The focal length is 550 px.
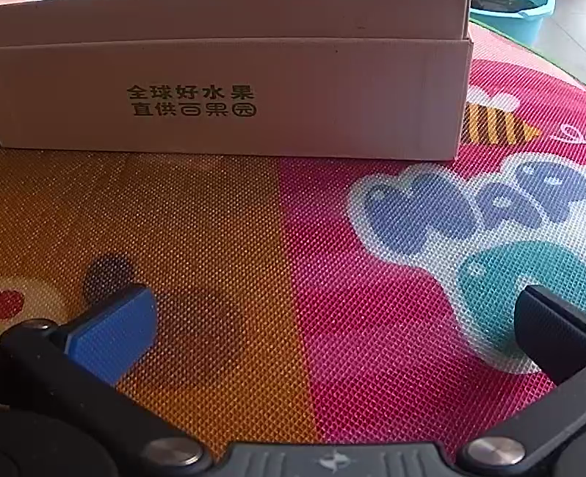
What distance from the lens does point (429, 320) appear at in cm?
15.5

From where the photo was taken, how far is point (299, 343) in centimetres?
15.3

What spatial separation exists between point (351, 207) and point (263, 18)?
0.235ft

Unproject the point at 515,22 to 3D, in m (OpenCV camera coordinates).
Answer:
(0.540, -0.514, 1.175)

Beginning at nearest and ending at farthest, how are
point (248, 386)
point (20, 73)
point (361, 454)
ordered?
point (361, 454) < point (248, 386) < point (20, 73)

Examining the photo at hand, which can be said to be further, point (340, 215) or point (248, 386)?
point (340, 215)

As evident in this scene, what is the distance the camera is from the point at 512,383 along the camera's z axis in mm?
138

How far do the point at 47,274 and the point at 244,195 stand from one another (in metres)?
0.076

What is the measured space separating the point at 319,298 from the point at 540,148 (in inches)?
4.61

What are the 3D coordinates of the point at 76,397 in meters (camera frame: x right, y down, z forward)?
(-0.031, 0.023, 0.071)

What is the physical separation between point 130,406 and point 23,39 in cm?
17.1

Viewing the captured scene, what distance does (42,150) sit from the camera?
0.736ft

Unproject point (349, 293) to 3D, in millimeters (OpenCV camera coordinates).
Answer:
(17, 17, 165)

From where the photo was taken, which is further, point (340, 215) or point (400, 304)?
point (340, 215)

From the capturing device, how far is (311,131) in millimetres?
200

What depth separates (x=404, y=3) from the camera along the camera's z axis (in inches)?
6.34

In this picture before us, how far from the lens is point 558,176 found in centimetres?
19.6

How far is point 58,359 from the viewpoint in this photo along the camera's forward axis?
82 mm

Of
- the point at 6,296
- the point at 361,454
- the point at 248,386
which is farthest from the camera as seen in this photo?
the point at 6,296

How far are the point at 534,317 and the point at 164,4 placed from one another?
5.88 inches

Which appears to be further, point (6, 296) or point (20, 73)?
point (20, 73)

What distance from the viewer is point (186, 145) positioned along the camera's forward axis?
0.211 meters
